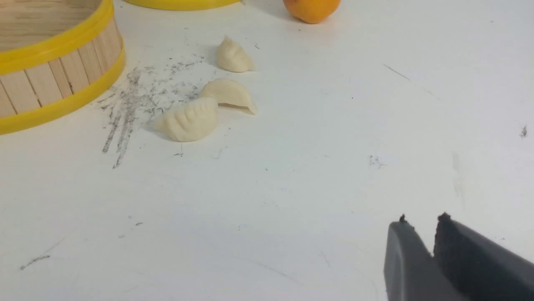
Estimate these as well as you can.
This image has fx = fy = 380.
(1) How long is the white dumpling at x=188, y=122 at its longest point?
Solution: 5.0 centimetres.
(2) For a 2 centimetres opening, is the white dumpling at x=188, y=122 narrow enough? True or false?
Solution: False.
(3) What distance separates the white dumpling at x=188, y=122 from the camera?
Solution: 31.4 centimetres.
